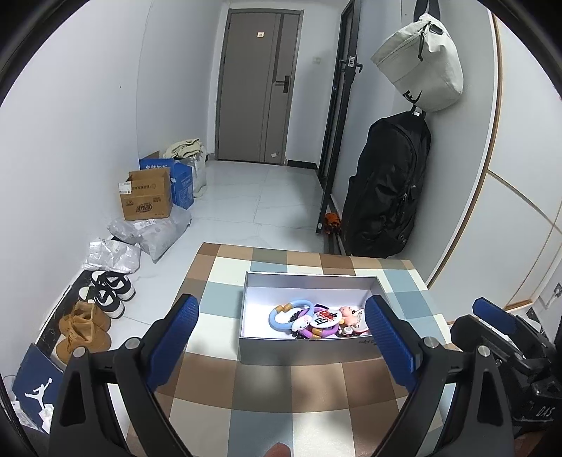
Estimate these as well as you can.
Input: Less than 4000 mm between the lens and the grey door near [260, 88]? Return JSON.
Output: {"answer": true}
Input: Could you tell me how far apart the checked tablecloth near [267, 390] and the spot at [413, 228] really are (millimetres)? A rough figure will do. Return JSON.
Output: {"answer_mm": 568}
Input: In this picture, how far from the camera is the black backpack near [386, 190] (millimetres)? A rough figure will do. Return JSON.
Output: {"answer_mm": 488}
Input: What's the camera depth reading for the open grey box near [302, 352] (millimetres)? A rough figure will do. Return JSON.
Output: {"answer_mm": 200}
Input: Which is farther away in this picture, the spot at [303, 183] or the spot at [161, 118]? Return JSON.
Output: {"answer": "spot at [303, 183]"}
